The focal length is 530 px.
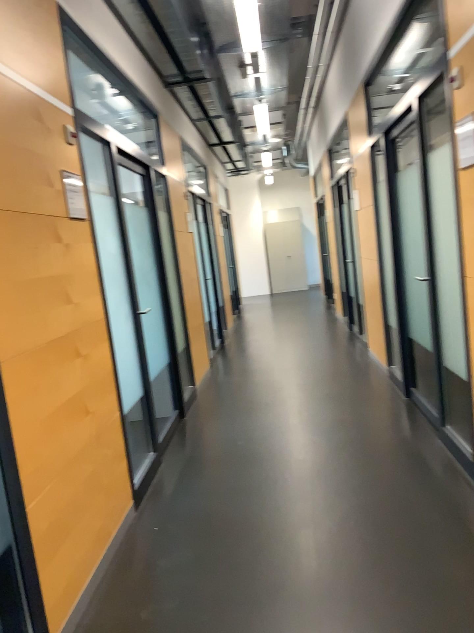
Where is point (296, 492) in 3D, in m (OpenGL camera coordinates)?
(0.31, -0.95, -2.84)

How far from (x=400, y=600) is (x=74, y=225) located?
205cm

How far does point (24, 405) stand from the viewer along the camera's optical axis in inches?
71.5

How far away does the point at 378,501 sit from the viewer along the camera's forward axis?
8.65 feet

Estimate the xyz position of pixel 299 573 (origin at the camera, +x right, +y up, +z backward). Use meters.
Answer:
(0.25, -1.05, -2.15)

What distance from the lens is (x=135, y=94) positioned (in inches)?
164

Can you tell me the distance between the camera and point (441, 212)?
2859mm

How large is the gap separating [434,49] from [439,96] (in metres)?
0.23

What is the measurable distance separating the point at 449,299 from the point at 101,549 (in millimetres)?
2149

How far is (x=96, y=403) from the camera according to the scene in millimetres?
2484

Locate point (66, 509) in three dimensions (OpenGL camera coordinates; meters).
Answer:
(-0.66, -0.75, -2.04)

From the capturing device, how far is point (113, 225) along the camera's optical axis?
3.19 metres

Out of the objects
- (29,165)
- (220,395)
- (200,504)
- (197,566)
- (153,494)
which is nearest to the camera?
(29,165)

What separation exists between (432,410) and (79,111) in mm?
2738

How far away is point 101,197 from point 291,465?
1935mm

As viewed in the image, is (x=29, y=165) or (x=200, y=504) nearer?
(x=29, y=165)

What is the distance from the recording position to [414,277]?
3729 millimetres

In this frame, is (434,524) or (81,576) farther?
(434,524)

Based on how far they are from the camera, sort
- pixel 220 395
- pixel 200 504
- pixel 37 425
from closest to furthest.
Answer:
1. pixel 37 425
2. pixel 200 504
3. pixel 220 395

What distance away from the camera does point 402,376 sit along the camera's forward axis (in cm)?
421

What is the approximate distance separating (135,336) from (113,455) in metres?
0.91

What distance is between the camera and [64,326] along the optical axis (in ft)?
7.24
